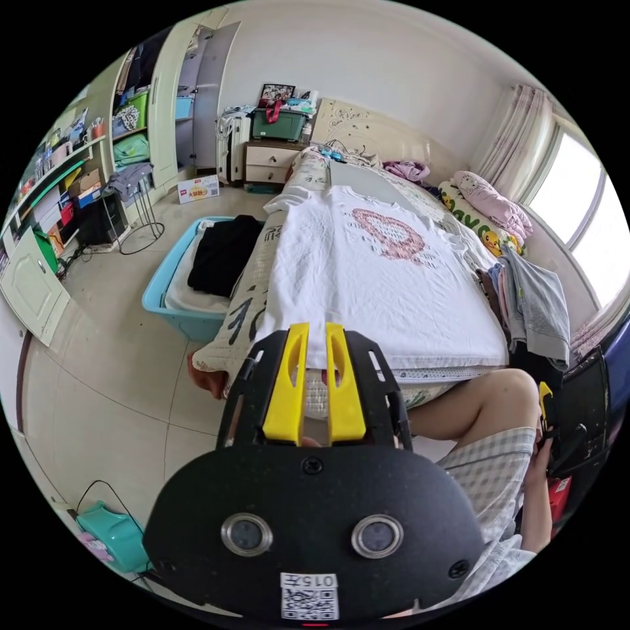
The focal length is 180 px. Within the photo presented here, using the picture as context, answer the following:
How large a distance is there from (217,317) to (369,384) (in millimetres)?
445

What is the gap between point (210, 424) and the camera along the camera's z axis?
0.484 m

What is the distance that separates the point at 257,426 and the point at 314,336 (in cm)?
15.4

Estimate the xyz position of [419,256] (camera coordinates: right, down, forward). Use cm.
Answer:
(25.5, -16.1, 40.2)

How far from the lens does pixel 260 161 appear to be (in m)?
1.132

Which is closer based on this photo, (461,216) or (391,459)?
(391,459)

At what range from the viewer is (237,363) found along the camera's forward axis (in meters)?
0.207

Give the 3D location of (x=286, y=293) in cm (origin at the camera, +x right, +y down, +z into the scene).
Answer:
(-4.0, -3.6, 23.7)

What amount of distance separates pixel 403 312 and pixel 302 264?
0.586ft

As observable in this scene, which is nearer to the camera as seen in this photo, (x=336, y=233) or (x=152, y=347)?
(x=336, y=233)

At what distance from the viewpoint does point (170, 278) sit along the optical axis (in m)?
0.515

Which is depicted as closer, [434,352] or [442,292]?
[434,352]

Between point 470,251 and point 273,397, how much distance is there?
859 mm

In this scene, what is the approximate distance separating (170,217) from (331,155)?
1.340 metres

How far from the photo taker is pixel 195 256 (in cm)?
53.6

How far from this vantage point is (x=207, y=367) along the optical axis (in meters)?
0.247

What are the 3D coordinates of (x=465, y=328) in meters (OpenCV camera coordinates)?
(0.296, 0.015, 0.295)

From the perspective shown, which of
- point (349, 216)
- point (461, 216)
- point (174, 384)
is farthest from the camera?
point (461, 216)

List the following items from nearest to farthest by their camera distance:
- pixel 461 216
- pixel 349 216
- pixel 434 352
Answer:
pixel 434 352 → pixel 349 216 → pixel 461 216

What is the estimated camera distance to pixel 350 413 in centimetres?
6.6

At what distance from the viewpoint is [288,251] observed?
302 millimetres

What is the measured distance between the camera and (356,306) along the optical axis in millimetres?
253

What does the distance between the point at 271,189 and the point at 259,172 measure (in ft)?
0.630
